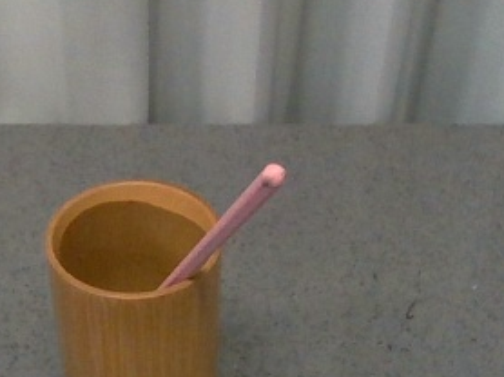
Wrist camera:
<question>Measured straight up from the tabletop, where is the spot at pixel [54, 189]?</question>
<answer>0.0 cm</answer>
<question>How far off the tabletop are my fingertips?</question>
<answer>28.6 cm</answer>
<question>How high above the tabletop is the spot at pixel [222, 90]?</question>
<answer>2.6 cm</answer>
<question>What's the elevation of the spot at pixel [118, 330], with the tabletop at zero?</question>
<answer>10.7 cm</answer>
